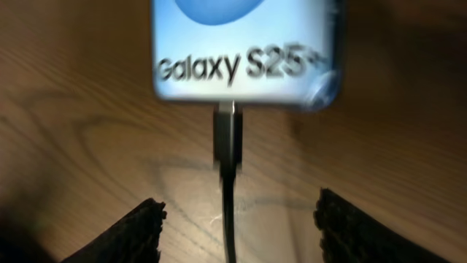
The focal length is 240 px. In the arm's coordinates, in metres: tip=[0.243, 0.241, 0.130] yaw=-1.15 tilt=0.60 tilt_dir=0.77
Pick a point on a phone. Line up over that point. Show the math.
Phone: at (245, 51)
Going straight down, the gripper lands at: (263, 185)
Error right in the image ≈ 0.009 m, ignoring height (the point only appears left of the landing spot because of the viewpoint)
Error up in the image ≈ 0.062 m
Image right, in the arm's axes = (cos(yaw), sin(yaw)) = (cos(-1.15), sin(-1.15)) = (0.408, -0.913)
Image up, in the arm's axes = (-sin(yaw), cos(yaw)) = (0.913, 0.408)
Move = error right × image right + error up × image up = 0.009 × (0.408, -0.913) + 0.062 × (0.913, 0.408) = (0.060, 0.017) m
New position = tip + move = (0.243, 0.241) + (0.060, 0.017) = (0.303, 0.258) m
Length of the move = √(0.060² + 0.017²) = 0.062 m
Already lined up (within 0.02 m)? 0.062 ≥ 0.02, so no
